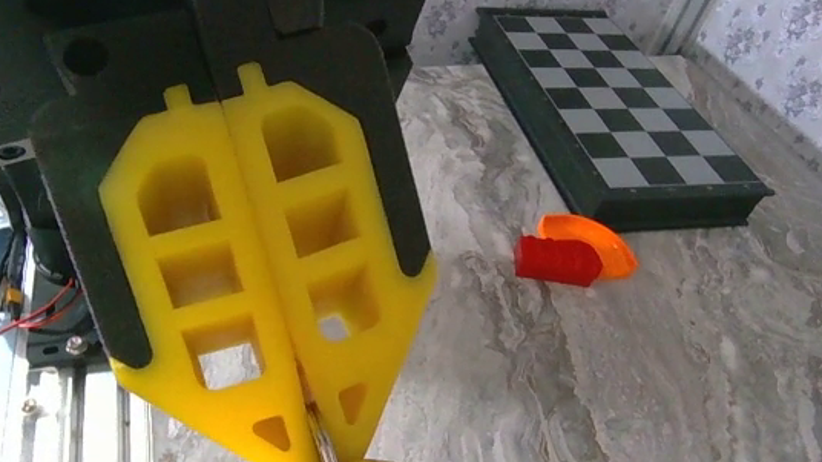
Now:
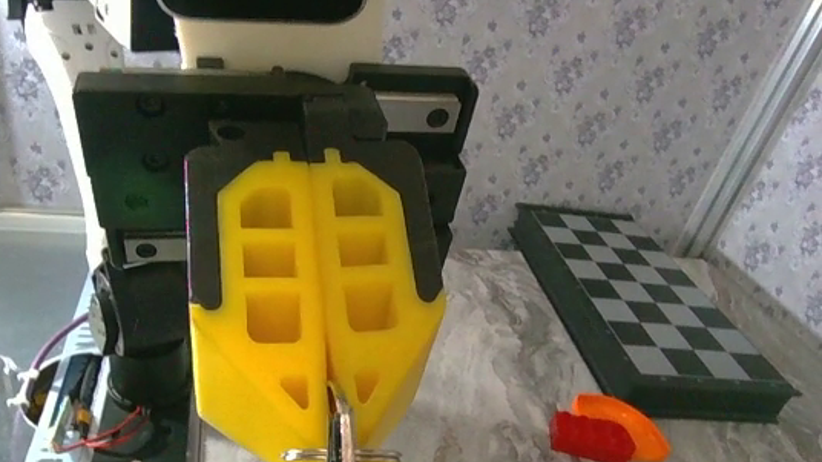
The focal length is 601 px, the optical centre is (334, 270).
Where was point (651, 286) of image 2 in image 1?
[623, 90]
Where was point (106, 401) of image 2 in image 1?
[35, 277]
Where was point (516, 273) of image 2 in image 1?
[478, 90]
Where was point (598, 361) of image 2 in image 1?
[566, 178]
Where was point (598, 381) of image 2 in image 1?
[566, 199]
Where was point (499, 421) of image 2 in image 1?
[461, 252]
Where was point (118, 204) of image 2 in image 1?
moved
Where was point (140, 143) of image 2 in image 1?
moved
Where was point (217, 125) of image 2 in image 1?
moved
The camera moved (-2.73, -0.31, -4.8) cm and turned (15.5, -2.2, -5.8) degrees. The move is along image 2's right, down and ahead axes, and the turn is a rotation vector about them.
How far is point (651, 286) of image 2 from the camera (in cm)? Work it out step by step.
Same point in image 1: (623, 90)
Lens distortion: small
Corrected for the turn = (623, 90) rotated by (-15.5, 2.2, 5.8) degrees = (649, 286)
Parallax in x = 649 - 651 = -2 px, too small to triangulate
Depth ≈ 70.8 cm
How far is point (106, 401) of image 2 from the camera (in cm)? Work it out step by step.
Same point in image 1: (35, 277)
Lens distortion: small
Corrected for the turn = (35, 277) rotated by (-15.5, 2.2, 5.8) degrees = (46, 412)
Parallax in x = 46 - 106 = -60 px
Pixels from centre = 46 - 334 = -288 px
Depth = (focal length · move right - pixels from centre · move ahead) / parallax = (601 · (-2.73) - (-288) · (-4.8)) / (-60) = (-1640.73 - 1382.4) / (-60) = -3023.13 / (-60) = 50.4 cm
